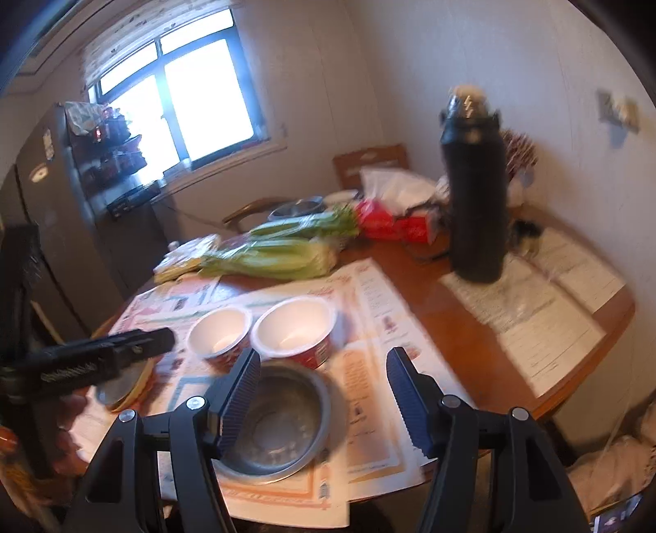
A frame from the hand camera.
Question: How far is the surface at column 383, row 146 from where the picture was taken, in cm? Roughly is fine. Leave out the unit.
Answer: 120

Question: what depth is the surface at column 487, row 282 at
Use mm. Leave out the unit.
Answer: 342

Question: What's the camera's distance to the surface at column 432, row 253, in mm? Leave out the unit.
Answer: 454

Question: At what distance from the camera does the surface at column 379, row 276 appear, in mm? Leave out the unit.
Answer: 441

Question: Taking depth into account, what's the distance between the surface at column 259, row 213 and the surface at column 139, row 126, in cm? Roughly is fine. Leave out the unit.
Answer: 107

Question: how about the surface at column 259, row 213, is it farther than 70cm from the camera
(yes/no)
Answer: yes

